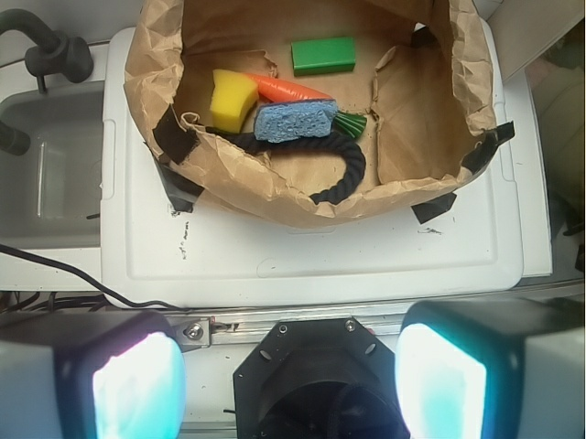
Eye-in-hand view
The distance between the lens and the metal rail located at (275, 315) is 0.29 m.
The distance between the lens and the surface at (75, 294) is 0.31 m.
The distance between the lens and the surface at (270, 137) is 0.26 m.
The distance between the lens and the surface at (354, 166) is 0.29 m.
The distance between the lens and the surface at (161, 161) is 0.19 m.
